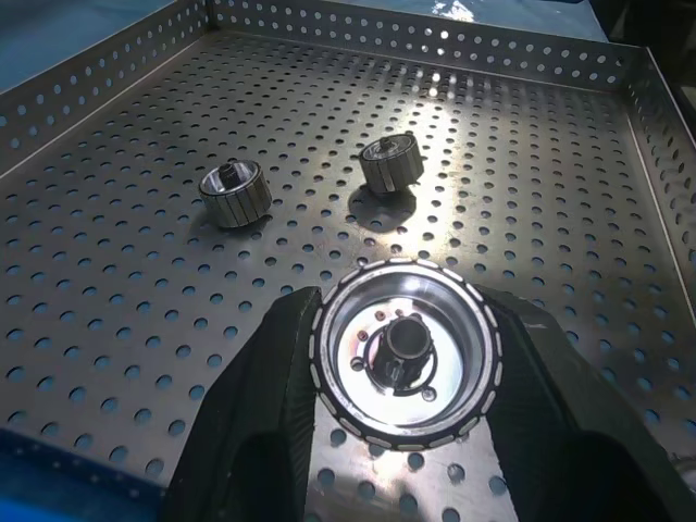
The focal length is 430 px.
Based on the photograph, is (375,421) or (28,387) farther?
(28,387)

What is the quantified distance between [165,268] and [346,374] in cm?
16.1

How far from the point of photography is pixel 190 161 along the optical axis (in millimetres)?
280

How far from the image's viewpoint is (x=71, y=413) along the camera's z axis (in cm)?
16.5

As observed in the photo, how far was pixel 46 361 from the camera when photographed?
0.591 feet

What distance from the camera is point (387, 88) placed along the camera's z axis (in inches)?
14.19

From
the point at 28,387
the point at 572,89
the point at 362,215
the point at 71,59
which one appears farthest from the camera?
the point at 572,89

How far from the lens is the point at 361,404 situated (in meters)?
0.09

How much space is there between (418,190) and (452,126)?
0.09 meters

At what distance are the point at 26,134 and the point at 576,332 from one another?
1.142ft

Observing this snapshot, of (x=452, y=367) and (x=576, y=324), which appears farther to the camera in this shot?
(x=576, y=324)

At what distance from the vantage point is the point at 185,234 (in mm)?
235

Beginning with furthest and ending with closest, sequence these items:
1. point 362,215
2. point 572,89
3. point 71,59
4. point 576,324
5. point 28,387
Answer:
point 572,89 → point 71,59 → point 362,215 → point 576,324 → point 28,387

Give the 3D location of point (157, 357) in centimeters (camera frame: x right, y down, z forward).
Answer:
(-8.4, 4.1, 18.3)

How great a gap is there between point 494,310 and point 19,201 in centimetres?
28.3

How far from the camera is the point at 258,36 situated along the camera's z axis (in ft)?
1.38

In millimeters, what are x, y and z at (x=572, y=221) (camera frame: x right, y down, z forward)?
(133, -25, 257)

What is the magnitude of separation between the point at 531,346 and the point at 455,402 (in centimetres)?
1.9

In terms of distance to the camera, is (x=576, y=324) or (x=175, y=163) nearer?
(x=576, y=324)

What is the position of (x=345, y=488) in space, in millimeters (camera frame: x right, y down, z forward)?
(-2, 80, 151)

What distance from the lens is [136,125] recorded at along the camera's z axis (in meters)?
0.31

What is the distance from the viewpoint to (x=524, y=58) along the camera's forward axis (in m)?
0.38

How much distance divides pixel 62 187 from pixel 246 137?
11.9 centimetres
